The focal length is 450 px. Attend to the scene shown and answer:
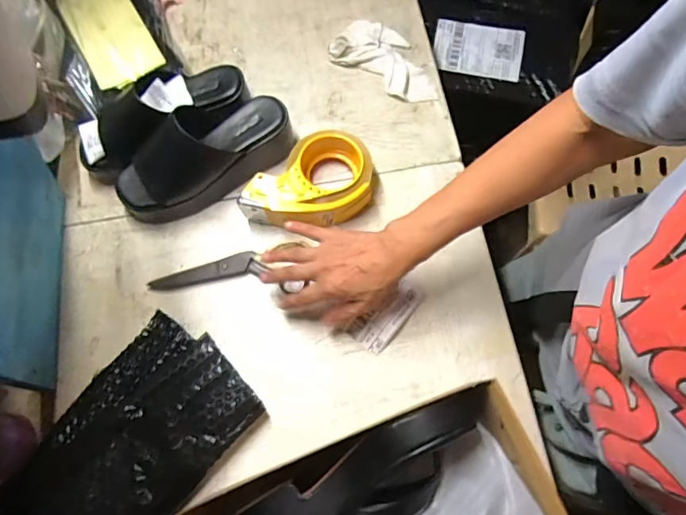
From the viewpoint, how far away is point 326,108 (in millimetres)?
631

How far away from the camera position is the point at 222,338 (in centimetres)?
54.4

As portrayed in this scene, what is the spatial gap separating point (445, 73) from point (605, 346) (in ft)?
1.981

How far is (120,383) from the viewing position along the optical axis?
521 mm

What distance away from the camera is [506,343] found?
0.520 meters

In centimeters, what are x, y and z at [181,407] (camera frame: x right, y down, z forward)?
(-17.6, 16.3, 48.6)

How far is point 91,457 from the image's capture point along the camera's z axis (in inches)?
18.63

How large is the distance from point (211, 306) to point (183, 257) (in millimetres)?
76

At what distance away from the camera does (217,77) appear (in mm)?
574

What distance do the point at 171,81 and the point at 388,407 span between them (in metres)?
0.481

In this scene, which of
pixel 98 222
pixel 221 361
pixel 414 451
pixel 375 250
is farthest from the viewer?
pixel 98 222

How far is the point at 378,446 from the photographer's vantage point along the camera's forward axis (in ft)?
1.330

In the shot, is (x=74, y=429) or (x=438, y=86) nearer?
(x=74, y=429)

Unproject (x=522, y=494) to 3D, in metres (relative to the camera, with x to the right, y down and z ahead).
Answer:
(0.165, 0.218, 0.409)

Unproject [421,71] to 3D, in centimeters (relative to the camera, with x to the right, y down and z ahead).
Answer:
(11.2, -26.5, 63.8)

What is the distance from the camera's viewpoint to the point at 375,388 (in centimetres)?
52.0

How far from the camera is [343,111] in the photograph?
0.629m

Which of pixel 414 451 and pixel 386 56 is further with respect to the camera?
pixel 386 56

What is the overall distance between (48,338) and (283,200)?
0.308 m

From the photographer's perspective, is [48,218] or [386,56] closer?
[48,218]

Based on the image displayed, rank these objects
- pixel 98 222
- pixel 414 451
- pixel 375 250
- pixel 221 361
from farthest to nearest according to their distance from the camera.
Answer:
1. pixel 98 222
2. pixel 221 361
3. pixel 375 250
4. pixel 414 451

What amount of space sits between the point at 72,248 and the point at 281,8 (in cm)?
45.9

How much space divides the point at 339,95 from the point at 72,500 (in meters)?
0.579
